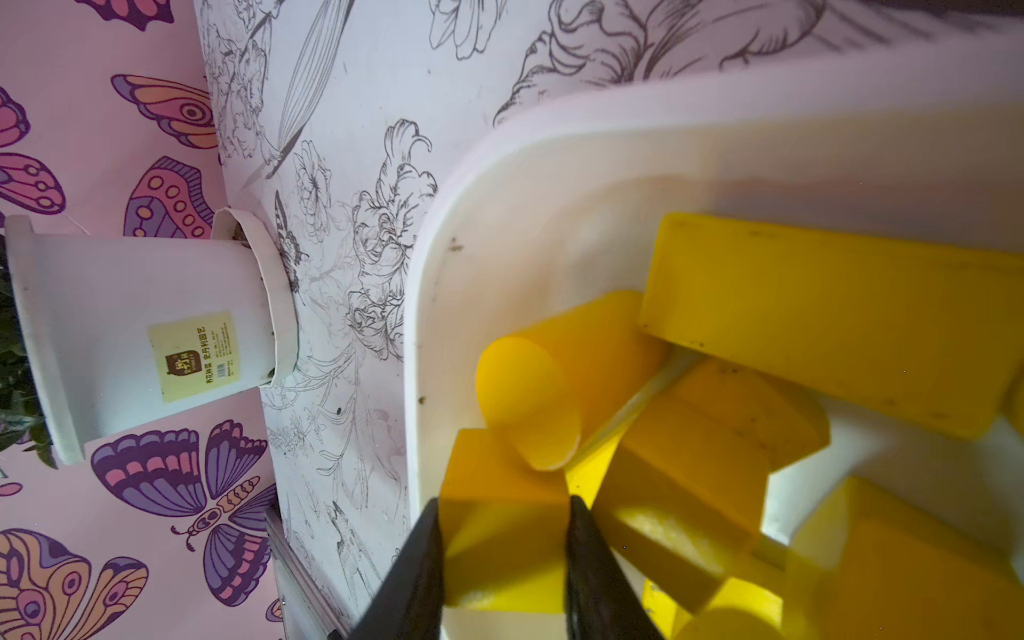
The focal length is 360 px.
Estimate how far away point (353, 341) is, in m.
0.261
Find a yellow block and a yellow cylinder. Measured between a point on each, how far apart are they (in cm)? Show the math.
Yellow block: at (498, 527), depth ≈ 8.3 cm
Yellow cylinder: at (527, 382), depth ≈ 7.8 cm
Difference in the image plane ≈ 3.3 cm
Depth difference = 8.3 - 7.8 = 0.5 cm
Distance = sqrt(difference in the image plane^2 + depth difference^2) = sqrt(3.3^2 + 0.5^2) = 3.3 cm
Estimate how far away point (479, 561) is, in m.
0.085
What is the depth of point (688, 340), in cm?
8.4
